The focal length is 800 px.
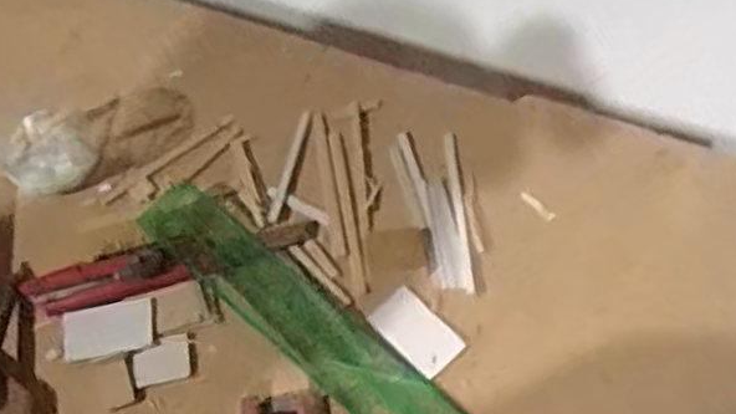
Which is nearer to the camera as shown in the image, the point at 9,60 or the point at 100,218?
the point at 100,218

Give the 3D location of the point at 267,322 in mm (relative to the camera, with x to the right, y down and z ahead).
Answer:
(-62, 72, 497)

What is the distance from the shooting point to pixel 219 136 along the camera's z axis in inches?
21.89

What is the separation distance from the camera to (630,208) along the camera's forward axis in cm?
52.5

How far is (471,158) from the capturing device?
54.7cm

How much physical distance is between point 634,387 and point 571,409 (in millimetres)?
40

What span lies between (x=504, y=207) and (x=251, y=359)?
0.622ft

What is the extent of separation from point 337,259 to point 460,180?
9.6 cm

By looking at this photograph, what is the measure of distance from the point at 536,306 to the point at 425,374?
0.265 ft

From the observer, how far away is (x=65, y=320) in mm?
503

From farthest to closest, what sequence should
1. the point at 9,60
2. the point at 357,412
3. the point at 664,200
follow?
1. the point at 9,60
2. the point at 664,200
3. the point at 357,412

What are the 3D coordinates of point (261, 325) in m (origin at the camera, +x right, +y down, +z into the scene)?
(-0.066, 0.073, 0.497)

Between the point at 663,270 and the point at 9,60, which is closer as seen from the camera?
the point at 663,270

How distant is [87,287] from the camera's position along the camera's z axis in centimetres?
50.8

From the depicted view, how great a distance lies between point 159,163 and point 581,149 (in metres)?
0.291

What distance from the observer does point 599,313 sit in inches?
19.30

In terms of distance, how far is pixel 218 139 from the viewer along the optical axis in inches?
21.87

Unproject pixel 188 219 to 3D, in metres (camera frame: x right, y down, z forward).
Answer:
(-0.119, 0.008, 0.529)

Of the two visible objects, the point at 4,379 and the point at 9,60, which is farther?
the point at 9,60

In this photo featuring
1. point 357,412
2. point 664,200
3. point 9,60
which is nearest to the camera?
point 357,412

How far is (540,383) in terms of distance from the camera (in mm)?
471

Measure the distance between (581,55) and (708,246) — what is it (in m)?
0.398

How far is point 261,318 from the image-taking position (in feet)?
1.637
